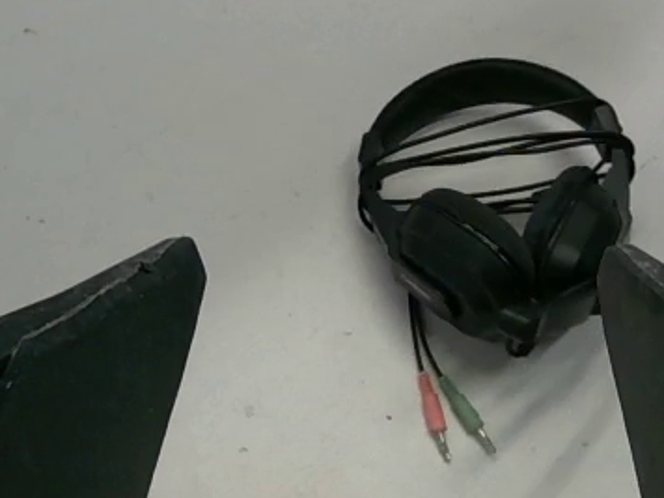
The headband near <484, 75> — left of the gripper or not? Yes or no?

no

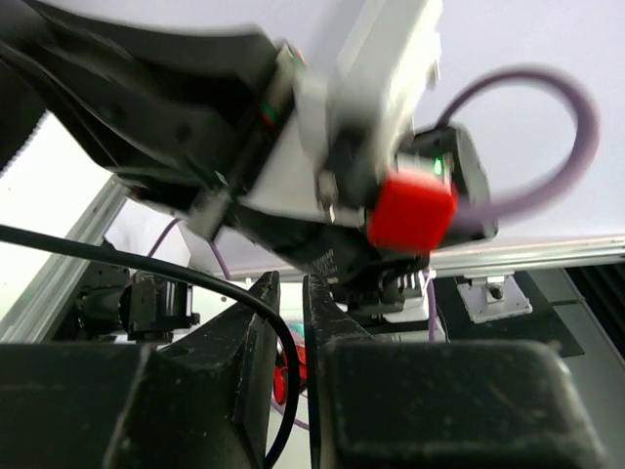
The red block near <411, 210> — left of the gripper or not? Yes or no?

no

